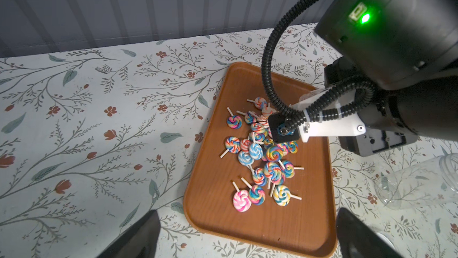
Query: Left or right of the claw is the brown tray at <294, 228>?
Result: Right
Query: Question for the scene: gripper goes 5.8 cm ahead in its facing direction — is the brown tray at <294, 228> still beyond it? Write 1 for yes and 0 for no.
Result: 1
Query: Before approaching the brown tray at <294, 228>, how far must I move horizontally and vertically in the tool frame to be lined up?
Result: 6.9 cm right, then 15.9 cm down
